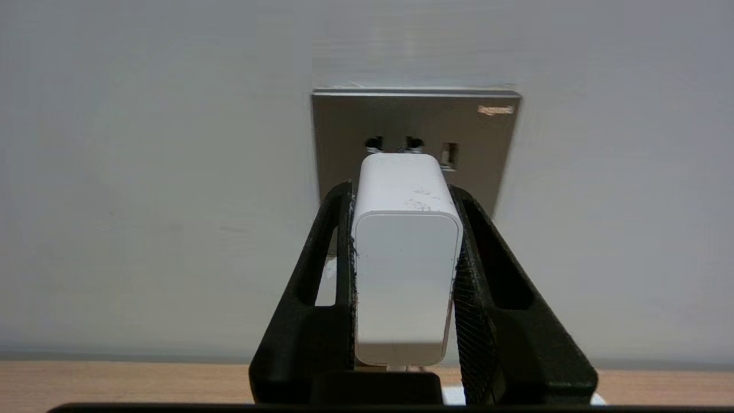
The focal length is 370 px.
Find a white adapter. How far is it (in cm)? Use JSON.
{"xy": [406, 228], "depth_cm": 9.5}
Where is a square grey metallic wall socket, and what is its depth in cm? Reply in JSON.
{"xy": [460, 121], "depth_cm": 16.9}
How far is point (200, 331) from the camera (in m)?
0.262
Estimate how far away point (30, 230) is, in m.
0.218
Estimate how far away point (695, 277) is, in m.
0.245
